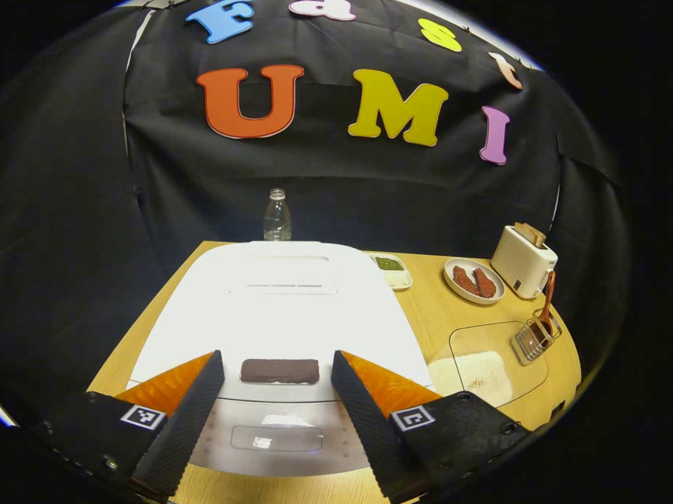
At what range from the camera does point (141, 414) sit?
0.145ft

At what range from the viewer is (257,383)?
5.32 inches

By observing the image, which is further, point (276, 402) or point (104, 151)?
point (104, 151)

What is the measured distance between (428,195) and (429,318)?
522 mm

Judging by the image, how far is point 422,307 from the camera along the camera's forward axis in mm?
466

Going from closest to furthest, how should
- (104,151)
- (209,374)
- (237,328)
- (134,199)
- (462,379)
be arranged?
(209,374) → (237,328) → (462,379) → (104,151) → (134,199)

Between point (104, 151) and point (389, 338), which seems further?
point (104, 151)

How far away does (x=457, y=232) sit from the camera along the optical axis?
0.87 m

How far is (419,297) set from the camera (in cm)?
49.9

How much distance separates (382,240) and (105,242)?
92.3 cm

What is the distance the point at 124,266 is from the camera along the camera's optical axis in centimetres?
52.4

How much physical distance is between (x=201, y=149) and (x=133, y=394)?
70.6 cm

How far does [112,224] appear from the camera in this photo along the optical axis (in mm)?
461

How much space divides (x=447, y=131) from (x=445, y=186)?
0.757 feet

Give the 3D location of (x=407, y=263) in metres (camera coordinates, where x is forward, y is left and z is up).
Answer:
(0.645, -0.200, -0.033)

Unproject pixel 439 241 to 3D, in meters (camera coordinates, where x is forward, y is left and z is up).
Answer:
(0.884, -0.413, 0.050)

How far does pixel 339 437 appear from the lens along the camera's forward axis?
10.8cm
